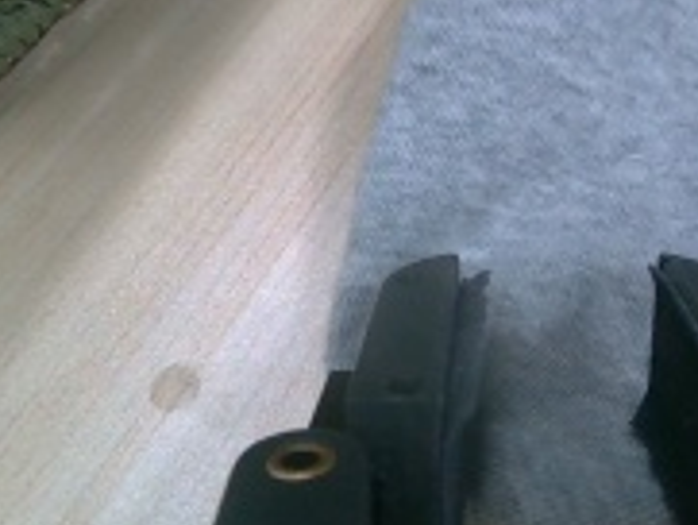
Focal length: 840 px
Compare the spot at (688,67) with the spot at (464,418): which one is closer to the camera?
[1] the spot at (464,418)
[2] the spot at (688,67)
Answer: [1] the spot at (464,418)
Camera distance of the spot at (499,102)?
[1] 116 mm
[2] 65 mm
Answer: [1] 116 mm
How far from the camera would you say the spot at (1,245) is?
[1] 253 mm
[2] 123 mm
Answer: [2] 123 mm
